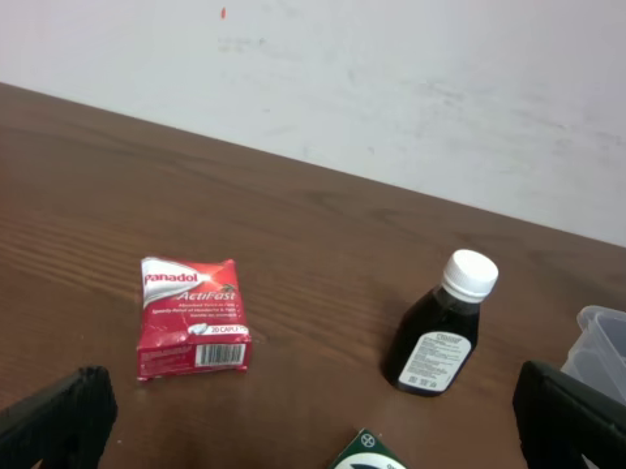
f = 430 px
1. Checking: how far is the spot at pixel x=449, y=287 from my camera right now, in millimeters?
265 mm
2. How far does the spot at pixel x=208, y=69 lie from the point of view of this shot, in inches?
22.4 in
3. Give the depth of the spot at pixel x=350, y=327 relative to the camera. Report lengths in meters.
0.352 m
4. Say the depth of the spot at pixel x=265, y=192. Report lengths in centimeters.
51.5 cm
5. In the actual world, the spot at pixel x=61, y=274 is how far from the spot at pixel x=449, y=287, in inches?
11.4 in
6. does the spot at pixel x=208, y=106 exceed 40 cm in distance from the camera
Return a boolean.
true
